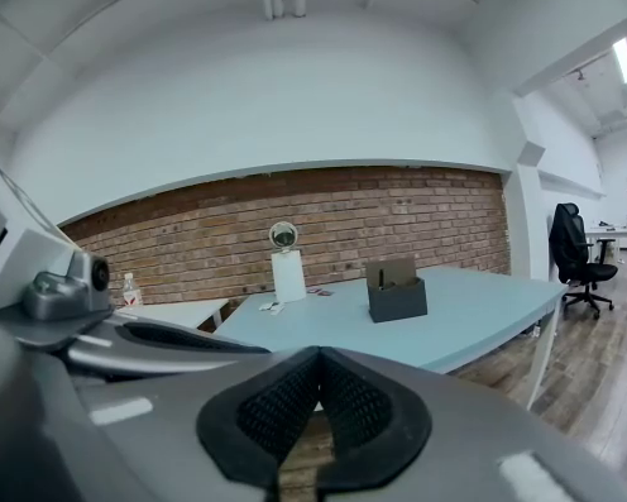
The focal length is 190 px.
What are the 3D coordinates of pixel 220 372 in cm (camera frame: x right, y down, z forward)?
(-3.8, 4.8, 6.4)

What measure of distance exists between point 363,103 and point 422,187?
63.9 centimetres

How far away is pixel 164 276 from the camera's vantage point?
976 mm

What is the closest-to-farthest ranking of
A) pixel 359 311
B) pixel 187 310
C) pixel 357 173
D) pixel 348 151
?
pixel 359 311 < pixel 187 310 < pixel 348 151 < pixel 357 173

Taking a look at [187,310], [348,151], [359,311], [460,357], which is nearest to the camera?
[460,357]

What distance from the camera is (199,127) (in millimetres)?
850

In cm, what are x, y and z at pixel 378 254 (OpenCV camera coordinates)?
(38.2, 2.1, 108.2)

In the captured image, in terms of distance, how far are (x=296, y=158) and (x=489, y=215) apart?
148.7 centimetres

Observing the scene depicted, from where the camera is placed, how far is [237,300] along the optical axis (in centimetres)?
101.5

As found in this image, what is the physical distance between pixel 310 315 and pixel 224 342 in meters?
0.523

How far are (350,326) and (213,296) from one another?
850mm

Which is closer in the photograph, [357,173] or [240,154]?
[240,154]

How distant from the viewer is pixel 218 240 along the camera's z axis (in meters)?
1.004

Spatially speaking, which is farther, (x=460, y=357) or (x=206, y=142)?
(x=206, y=142)

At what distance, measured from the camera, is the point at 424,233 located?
1.107 meters

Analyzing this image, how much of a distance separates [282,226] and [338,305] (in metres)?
0.438

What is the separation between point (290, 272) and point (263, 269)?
29.3cm

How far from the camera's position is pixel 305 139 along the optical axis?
90.9cm

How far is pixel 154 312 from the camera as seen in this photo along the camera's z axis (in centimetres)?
81.3

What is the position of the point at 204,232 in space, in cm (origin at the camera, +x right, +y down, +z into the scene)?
(-61.6, -10.9, 99.6)

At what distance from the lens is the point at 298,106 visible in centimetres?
90.0

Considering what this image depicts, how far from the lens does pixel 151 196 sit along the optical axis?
0.954 m

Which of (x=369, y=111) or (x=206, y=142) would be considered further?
(x=369, y=111)
